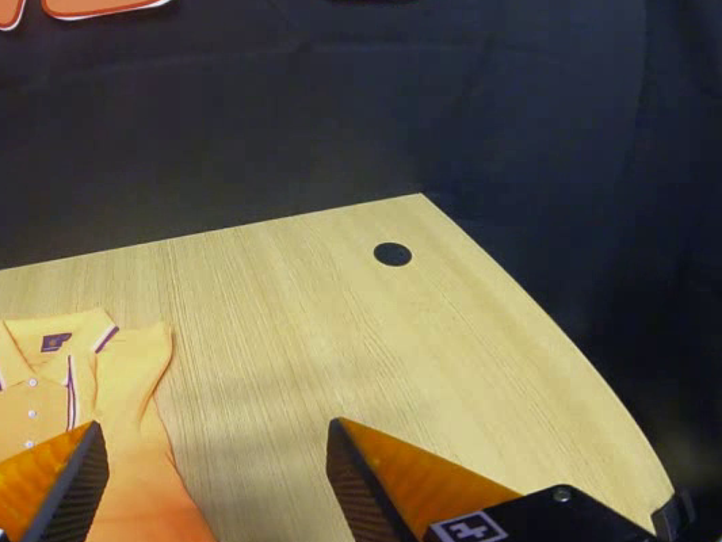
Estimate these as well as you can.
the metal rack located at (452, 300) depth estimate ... no metal rack in view
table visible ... 1
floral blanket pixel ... not found
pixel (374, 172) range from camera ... 65.8 cm
